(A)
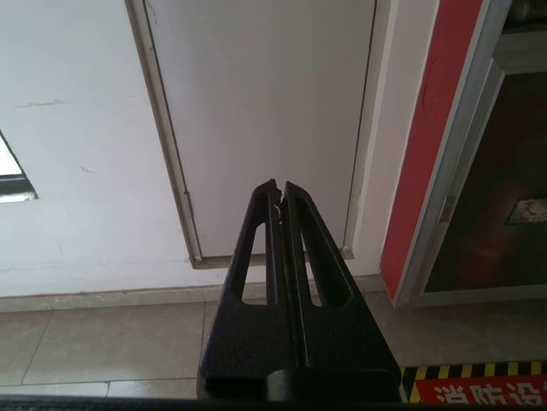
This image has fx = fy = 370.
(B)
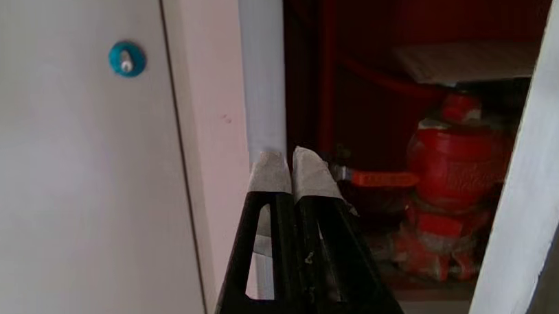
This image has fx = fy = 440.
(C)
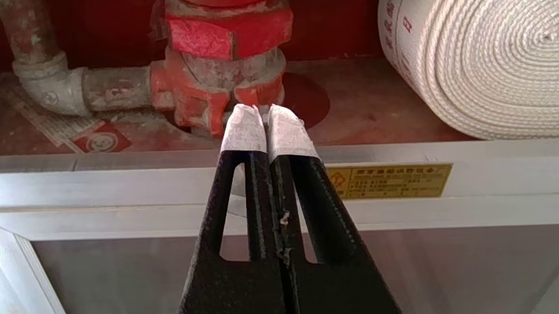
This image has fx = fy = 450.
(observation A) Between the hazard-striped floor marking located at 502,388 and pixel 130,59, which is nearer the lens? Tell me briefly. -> Pixel 130,59 is the nearer one.
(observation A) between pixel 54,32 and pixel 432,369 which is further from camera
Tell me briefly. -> I think pixel 432,369.
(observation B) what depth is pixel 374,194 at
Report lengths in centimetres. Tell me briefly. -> The depth is 63.8 cm.
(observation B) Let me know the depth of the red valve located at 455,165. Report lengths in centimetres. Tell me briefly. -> 50.7 cm, roughly.
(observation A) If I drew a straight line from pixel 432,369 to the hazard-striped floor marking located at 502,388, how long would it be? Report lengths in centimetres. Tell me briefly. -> The distance is about 19.8 cm.
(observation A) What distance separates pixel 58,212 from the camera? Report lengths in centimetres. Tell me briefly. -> It's roughly 114.0 cm from the lens.
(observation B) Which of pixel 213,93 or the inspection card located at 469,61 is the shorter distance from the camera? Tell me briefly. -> Should be the inspection card located at 469,61.
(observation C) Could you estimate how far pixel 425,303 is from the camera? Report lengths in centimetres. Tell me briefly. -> Pixel 425,303 sits about 47.6 cm away.
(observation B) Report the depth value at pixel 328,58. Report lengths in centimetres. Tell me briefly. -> The camera is 49.8 cm from pixel 328,58.
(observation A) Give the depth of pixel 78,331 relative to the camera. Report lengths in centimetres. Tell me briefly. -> 135.0 cm.
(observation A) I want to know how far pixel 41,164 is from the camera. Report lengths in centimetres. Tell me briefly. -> 102.2 cm or so.
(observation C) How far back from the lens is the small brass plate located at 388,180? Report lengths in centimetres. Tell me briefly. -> It's about 34.6 cm away.
